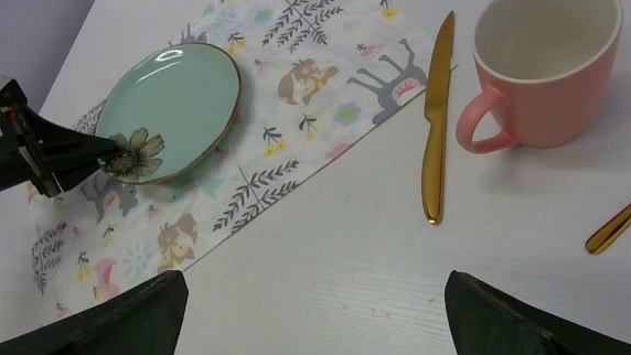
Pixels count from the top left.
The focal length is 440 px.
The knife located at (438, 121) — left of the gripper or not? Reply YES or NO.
NO
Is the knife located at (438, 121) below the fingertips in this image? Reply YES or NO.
NO
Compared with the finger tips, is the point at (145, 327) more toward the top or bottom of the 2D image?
bottom
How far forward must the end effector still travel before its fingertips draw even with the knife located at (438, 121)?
9.1 inches
